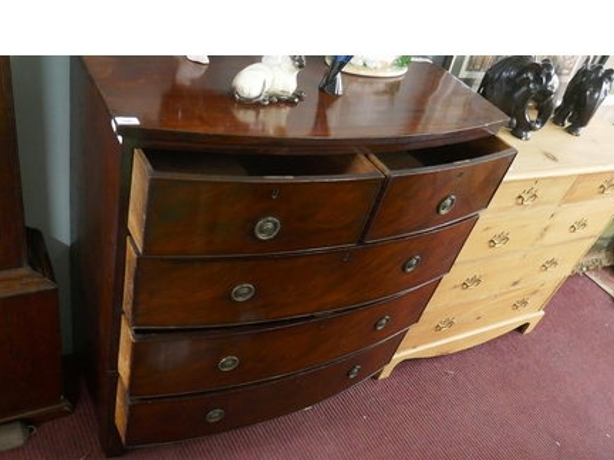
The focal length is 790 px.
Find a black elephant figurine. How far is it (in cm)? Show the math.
Location: (522, 91)
Opposite edges: (505, 57), (539, 128)
Size in pixels = √((539 - 505)² + (128 - 57)²) = 79 px
Real size ≈ 26.2 cm
Depth = focal length × real size / size in pixels = 790 × 26.2 / 79 = 262.0 cm
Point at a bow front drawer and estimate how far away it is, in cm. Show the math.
Location: (280, 281)
Opposite edges: (124, 301), (454, 259)
Size in pixels = √((454 - 124)² + (301 - 259)²) = 333 px
Real size ≈ 88.5 cm
Depth = focal length × real size / size in pixels = 790 × 88.5 / 333 = 210.0 cm
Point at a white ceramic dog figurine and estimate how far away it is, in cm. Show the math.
Location: (270, 80)
Opposite edges: (233, 90), (304, 64)
Size in pixels = √((304 - 233)² + (90 - 64)²) = 76 px
Real size ≈ 18.4 cm
Depth = focal length × real size / size in pixels = 790 × 18.4 / 76 = 191.3 cm
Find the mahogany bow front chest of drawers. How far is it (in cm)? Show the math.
Location: (259, 236)
Opposite edges: (76, 334), (498, 112)
Size in pixels = √((498 - 76)² + (334 - 112)²) = 477 px
Real size ≈ 125.2 cm
Depth = focal length × real size / size in pixels = 790 × 125.2 / 477 = 207.4 cm
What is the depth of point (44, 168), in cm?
236.5
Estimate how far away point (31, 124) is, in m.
2.26
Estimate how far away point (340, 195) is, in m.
1.94
